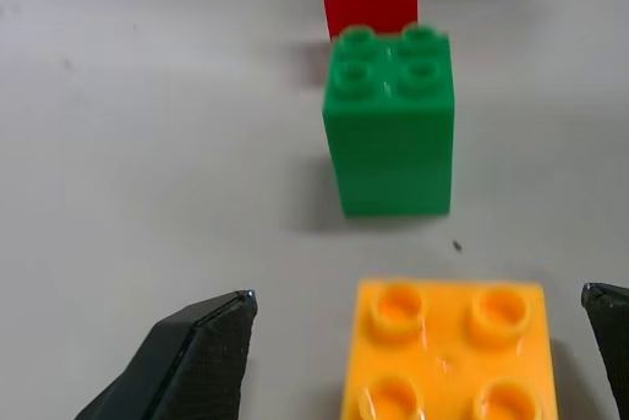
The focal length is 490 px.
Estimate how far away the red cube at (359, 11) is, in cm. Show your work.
Physical size ≈ 3.0 cm
Edge pixels: (326, 11), (416, 11)
Size in pixels = 416 - 326 = 90 px
Distance = focal length × physical size / size in pixels = 490 × 3.0 / 90 = 16.3 cm
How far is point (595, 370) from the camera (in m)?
0.101
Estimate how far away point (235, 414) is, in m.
0.086
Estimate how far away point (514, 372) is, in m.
0.077
